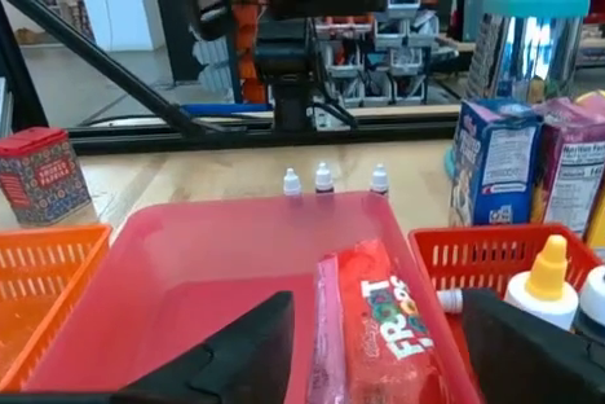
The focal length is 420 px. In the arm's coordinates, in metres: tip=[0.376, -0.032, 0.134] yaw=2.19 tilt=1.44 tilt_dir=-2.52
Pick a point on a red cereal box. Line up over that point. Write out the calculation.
Red cereal box: pixel (382, 343)
Going straight down, the gripper lands at: (377, 333)
Offset right in the image ≈ 0.000 m
Offset up in the image ≈ -0.003 m
Image right, in the arm's axes = (cos(yaw), sin(yaw)) = (cos(2.19), sin(2.19)) = (-0.580, 0.814)
Image up, in the arm's axes = (-sin(yaw), cos(yaw)) = (-0.814, -0.580)
Move = offset right × image right + offset up × image up = 0.000 × (-0.580, 0.814) + (-0.003) × (-0.814, -0.580) = (0.002, 0.002) m
Target = tip + move = (0.376, -0.032) + (0.002, 0.002) = (0.378, -0.030) m
Length of the move = √(0.002² + 0.002²) = 0.003 m
Lined up to begin with (within 0.02 m)? 0.003 < 0.02, so yes
